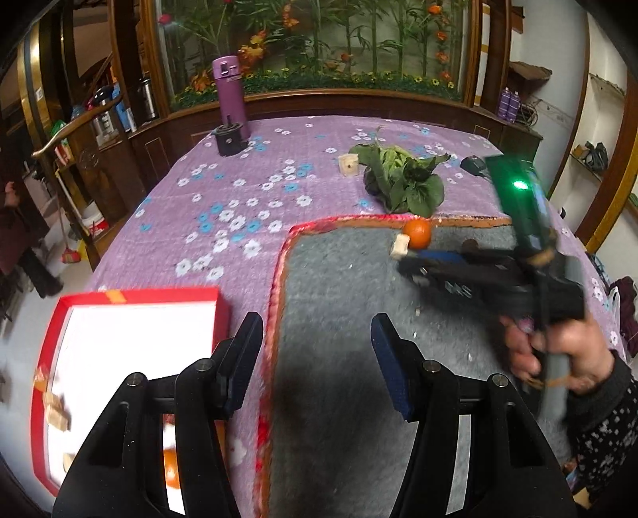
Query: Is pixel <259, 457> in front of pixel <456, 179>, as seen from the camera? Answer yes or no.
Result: Yes
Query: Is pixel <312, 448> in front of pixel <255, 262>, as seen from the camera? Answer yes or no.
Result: Yes
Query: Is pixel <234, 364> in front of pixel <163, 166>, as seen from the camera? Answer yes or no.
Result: Yes
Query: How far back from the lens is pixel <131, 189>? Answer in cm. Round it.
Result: 86
